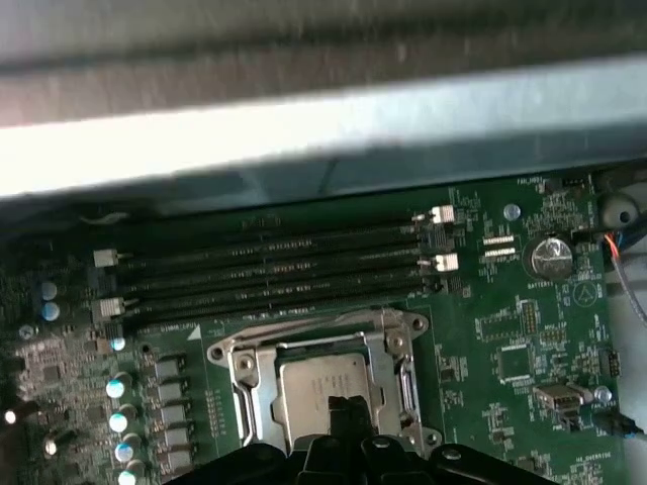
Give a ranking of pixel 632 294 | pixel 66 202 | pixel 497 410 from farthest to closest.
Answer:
pixel 497 410
pixel 632 294
pixel 66 202

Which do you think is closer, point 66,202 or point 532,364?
point 66,202

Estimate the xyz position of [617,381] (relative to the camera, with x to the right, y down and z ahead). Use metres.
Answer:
(0.156, 0.071, 0.209)

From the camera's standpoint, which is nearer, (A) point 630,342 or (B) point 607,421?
(B) point 607,421

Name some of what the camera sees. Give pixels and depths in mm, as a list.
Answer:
- coin battery (551, 259): 186 mm
- silver cpu cover (245, 380): 180 mm

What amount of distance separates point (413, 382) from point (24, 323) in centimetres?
17.9

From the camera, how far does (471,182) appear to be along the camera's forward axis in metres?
0.189

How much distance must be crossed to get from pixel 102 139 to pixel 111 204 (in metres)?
0.135

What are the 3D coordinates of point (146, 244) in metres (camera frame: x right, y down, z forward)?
(-0.081, -0.001, 0.181)

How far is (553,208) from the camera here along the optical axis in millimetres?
192

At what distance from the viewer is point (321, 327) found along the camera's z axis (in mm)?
184

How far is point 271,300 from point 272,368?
0.030 metres

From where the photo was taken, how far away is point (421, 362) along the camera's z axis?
7.45 inches

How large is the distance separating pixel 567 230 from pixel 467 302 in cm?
6.1

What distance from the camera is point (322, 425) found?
0.586 feet

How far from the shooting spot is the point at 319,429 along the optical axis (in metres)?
0.179

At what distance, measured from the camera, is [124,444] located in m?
0.174

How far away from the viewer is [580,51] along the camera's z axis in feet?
0.122
